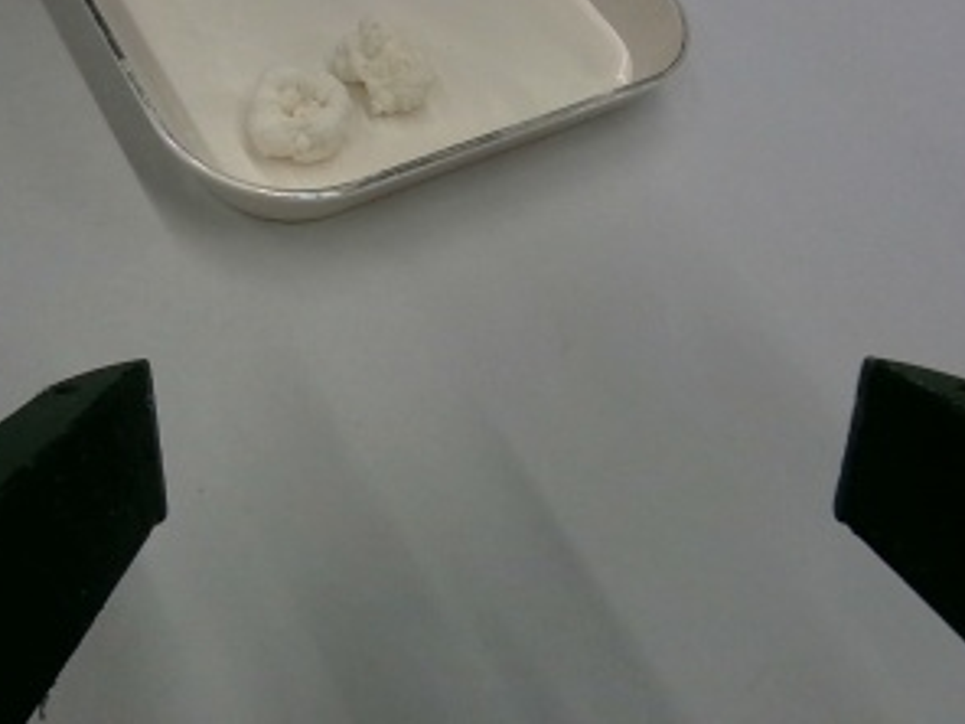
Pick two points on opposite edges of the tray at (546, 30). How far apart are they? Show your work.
Physical span ~ 14.1 cm
Edges: (89, 81), (660, 81)
Span in pixels = 660 - 89 = 571 px
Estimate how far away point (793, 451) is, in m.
0.166
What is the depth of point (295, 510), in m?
0.133
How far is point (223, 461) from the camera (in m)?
0.134
